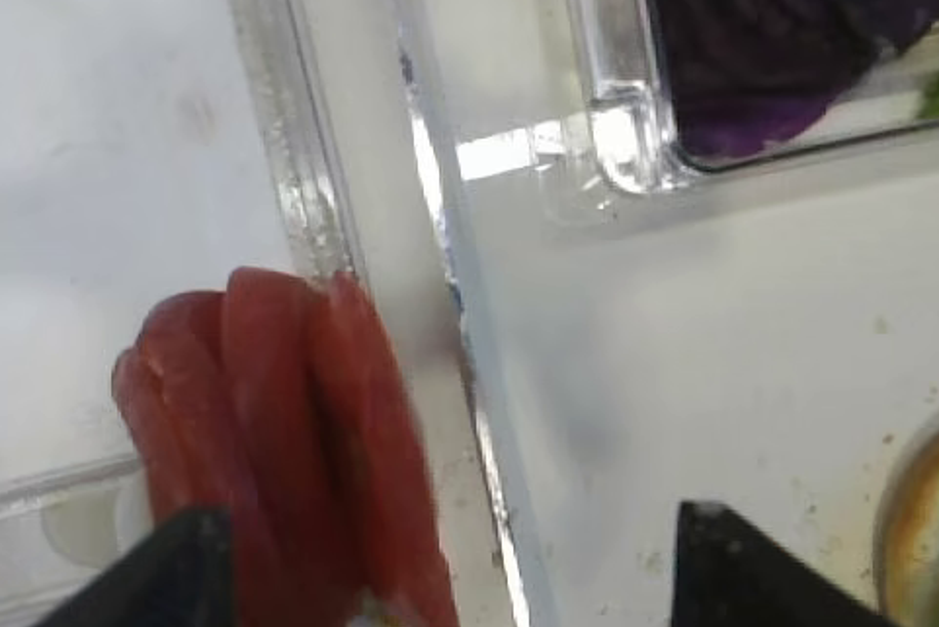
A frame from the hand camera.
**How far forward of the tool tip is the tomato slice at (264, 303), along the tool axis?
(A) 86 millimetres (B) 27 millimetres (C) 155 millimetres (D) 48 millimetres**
A

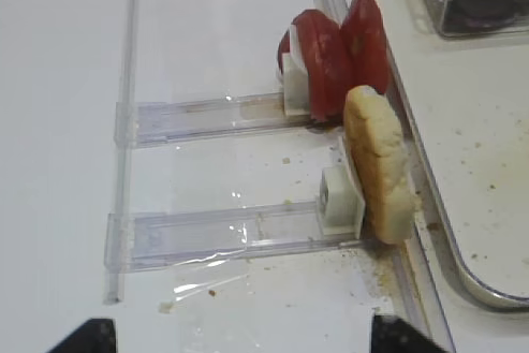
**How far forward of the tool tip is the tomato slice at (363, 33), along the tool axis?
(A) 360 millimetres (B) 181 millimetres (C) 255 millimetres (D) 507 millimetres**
C

